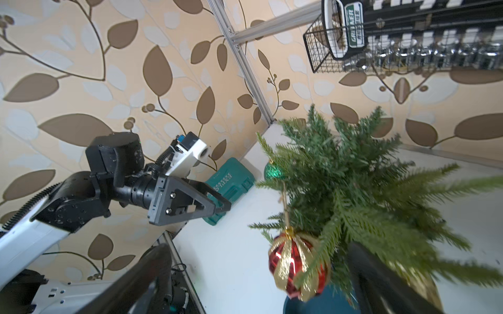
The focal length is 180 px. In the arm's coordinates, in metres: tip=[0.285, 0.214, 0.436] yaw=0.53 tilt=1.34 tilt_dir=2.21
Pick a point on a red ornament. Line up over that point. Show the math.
Red ornament: at (290, 254)
Where the gripper would land: below the image
Error right in the image ≈ -0.014 m
Error up in the image ≈ 0.043 m
Image right, in the arm's axes = (cos(yaw), sin(yaw)) = (cos(0.53), sin(0.53)) = (0.863, 0.506)
Image up, in the arm's axes = (-sin(yaw), cos(yaw)) = (-0.506, 0.863)
Move = error right × image right + error up × image up = -0.014 × (0.863, 0.506) + 0.043 × (-0.506, 0.863) = (-0.034, 0.030) m
New position = tip + move = (0.285, 0.214) + (-0.034, 0.030) = (0.251, 0.244) m
Distance to move = √((-0.034)² + 0.030²) = 0.045 m
Lined up before moving (within 0.02 m)? 0.045 ≥ 0.02, so no
